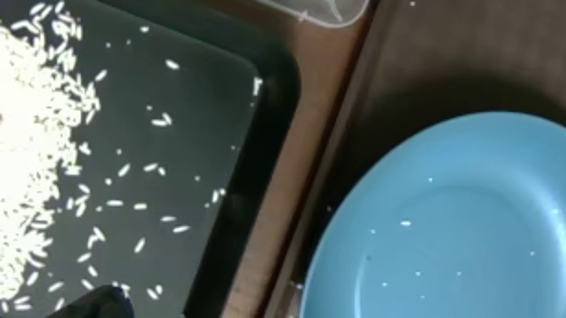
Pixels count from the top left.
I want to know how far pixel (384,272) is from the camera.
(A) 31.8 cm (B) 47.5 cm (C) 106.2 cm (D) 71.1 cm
A
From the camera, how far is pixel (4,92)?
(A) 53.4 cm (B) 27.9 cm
B
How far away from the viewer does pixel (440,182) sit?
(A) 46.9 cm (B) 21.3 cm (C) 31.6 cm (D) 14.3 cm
C
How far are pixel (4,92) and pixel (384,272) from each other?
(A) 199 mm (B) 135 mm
A
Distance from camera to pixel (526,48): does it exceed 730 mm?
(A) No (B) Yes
A
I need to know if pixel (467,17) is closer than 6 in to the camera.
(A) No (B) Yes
A
